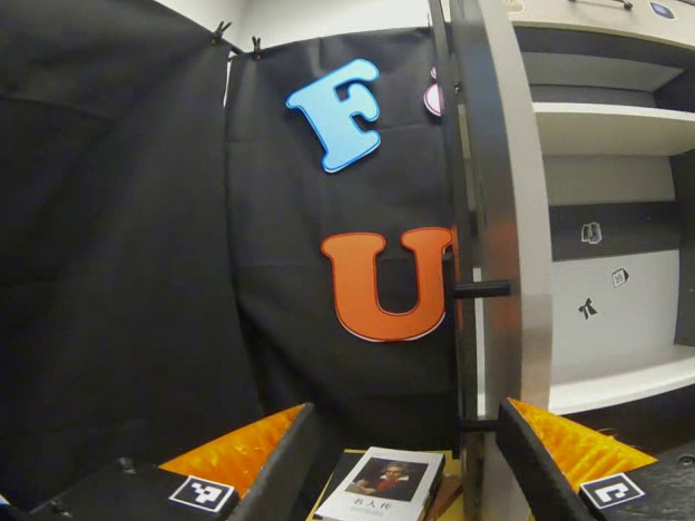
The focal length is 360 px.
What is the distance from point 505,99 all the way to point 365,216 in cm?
80.0

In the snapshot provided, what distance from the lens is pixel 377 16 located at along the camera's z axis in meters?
1.00

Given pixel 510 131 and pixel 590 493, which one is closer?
pixel 590 493

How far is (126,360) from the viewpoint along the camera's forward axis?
25.71 inches

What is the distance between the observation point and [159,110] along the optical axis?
0.76 m

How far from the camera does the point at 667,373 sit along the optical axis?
0.37m

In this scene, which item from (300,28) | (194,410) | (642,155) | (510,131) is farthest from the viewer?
(300,28)

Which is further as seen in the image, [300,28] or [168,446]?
[300,28]

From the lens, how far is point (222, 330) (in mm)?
923

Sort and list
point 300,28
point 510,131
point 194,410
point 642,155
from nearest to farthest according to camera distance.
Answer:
point 510,131 → point 642,155 → point 194,410 → point 300,28

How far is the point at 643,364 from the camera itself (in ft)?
1.52

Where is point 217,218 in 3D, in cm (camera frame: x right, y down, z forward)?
(-36.8, -12.9, 95.2)

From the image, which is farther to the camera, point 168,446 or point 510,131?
point 168,446

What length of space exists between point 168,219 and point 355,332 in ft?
1.95

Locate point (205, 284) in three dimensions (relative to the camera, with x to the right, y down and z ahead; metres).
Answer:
(-0.380, 0.072, 0.896)

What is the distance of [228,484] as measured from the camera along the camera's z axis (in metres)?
0.08

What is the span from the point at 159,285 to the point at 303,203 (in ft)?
1.49

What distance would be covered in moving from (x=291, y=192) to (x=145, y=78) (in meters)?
0.56

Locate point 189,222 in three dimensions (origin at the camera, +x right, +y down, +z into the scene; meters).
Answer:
(-0.417, -0.109, 0.868)

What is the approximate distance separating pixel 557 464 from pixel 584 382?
555mm

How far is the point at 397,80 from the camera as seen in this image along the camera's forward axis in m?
0.89

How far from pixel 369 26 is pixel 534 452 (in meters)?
1.37

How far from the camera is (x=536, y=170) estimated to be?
13.1cm
